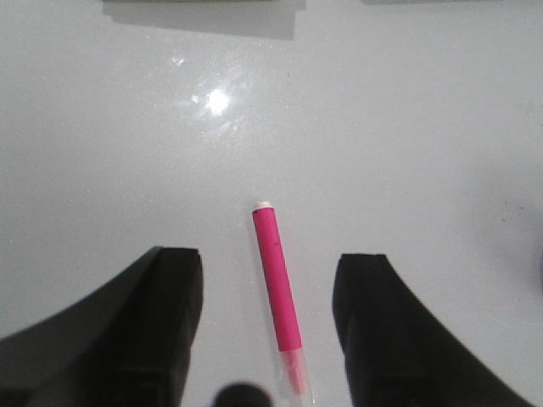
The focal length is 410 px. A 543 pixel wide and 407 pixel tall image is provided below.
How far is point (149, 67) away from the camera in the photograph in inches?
13.01

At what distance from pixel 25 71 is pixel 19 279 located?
16.0cm

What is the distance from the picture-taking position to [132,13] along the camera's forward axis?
1.128 feet

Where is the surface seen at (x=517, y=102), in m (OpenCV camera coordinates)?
(0.191, -0.064, 0.326)

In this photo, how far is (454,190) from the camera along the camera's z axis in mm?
307

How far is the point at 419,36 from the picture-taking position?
342mm

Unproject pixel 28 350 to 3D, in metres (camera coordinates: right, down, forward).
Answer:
(-0.039, 0.027, 0.067)

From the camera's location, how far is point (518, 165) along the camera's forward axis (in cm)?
31.2

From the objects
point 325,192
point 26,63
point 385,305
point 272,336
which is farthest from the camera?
point 26,63

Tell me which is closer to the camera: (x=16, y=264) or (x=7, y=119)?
(x=16, y=264)

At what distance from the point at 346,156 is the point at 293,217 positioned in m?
0.062

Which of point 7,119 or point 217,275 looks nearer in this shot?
point 217,275

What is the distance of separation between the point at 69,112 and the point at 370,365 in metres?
0.310

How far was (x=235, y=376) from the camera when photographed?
27.1cm

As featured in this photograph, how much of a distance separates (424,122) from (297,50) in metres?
0.115

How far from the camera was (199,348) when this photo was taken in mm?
275

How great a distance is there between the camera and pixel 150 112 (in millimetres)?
320

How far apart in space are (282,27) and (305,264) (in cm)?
19.2

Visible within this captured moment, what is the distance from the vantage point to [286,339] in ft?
0.864

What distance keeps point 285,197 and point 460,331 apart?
148 millimetres

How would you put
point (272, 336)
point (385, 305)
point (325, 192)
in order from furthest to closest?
point (325, 192)
point (272, 336)
point (385, 305)

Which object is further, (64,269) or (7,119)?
(7,119)

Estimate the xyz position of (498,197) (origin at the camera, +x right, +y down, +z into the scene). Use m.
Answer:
(0.165, 0.009, 0.306)
